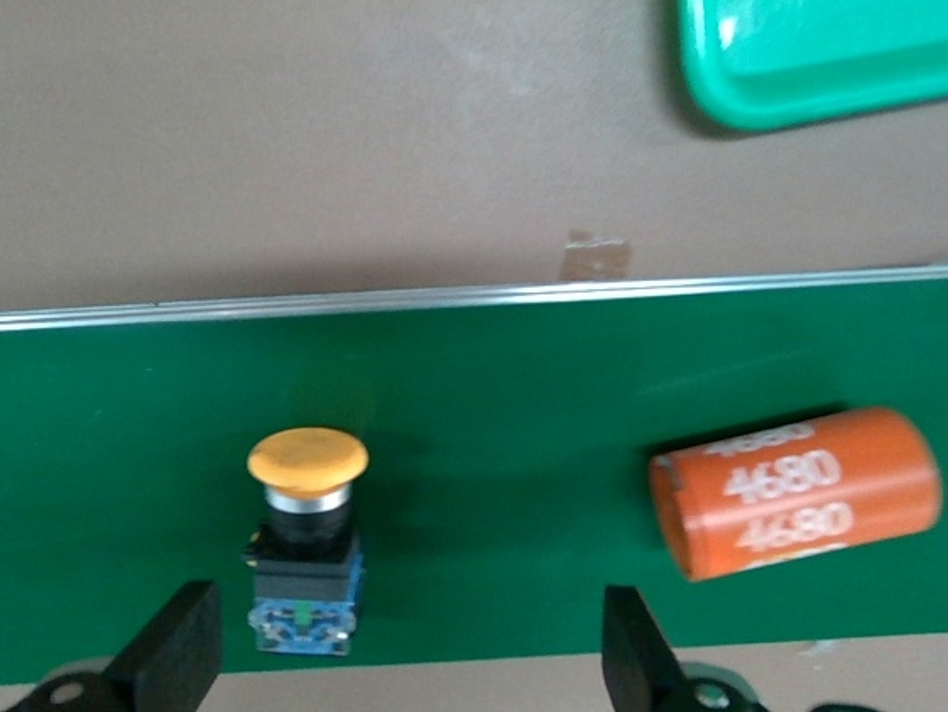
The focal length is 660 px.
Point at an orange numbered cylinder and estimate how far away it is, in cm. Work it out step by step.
Position in the image: (793, 491)
Edges: (782, 424), (811, 553)
Size in pixels = √((811 − 782)² + (553 − 424)²) = 132 px
True size ≈ 4.5 cm
Depth = focal length × true size / size in pixels = 660 × 4.5 / 132 = 22.5 cm
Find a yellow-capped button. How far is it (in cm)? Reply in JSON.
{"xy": [308, 533], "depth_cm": 22.3}
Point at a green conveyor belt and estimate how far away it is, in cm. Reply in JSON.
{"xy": [506, 447], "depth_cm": 24.0}
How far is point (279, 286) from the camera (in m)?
0.29
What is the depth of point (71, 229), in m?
0.28
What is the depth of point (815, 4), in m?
0.26
